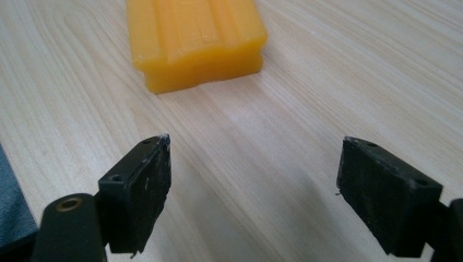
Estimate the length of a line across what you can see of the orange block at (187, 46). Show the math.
Actual size ≈ 6.8 cm
Endpoints: (131, 46), (262, 46)
Size in pixels = 262 − 131 = 131 px
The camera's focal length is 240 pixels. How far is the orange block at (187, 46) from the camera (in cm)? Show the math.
Depth = focal length × actual size / size in pixels = 240 × 6.8 / 131 = 12.5 cm
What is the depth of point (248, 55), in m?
0.130
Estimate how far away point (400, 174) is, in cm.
6.6
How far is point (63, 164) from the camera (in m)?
0.126
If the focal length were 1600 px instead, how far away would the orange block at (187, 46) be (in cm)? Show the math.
Depth = focal length × actual size / size in pixels = 1600 × 6.8 / 131 = 83.1 cm
